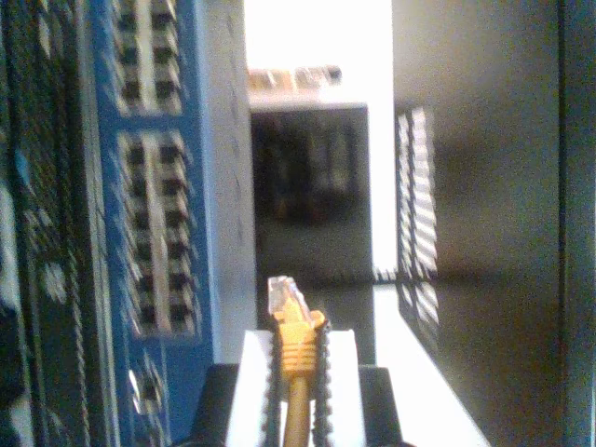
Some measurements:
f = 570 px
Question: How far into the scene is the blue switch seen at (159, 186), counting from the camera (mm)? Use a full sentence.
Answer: In this image, the depth of the blue switch seen at (159, 186) is roughly 237 millimeters.

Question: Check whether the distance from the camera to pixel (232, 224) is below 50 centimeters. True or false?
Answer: true

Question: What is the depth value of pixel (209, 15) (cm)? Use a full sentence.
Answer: In camera coordinates, pixel (209, 15) has a depth of 26.3 centimeters.

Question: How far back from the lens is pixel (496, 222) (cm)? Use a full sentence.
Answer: From where the picture was taken, pixel (496, 222) is about 32.5 centimeters away.

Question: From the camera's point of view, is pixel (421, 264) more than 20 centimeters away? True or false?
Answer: true

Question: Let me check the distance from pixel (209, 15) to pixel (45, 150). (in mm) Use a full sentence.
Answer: The 3D distance between pixel (209, 15) and pixel (45, 150) comes to 97 millimeters.

